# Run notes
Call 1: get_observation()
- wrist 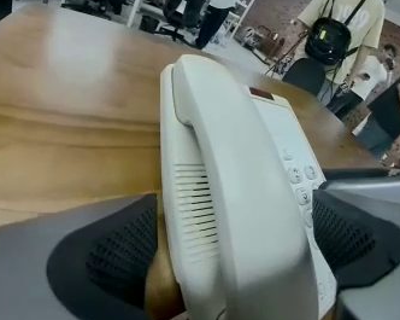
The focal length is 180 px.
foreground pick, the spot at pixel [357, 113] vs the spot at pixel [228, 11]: spot at pixel [228, 11]
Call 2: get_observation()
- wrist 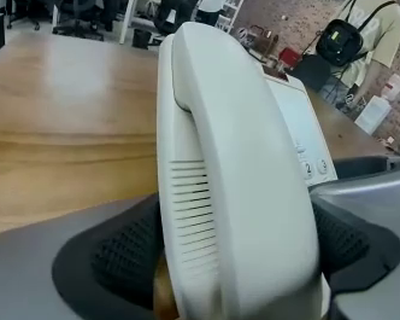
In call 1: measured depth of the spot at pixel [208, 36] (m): 2.22
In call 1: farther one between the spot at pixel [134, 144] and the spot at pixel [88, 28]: spot at pixel [88, 28]
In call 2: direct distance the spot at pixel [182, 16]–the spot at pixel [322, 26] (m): 3.03
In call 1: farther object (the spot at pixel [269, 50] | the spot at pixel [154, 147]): spot at pixel [269, 50]
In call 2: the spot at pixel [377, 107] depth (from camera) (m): 1.78
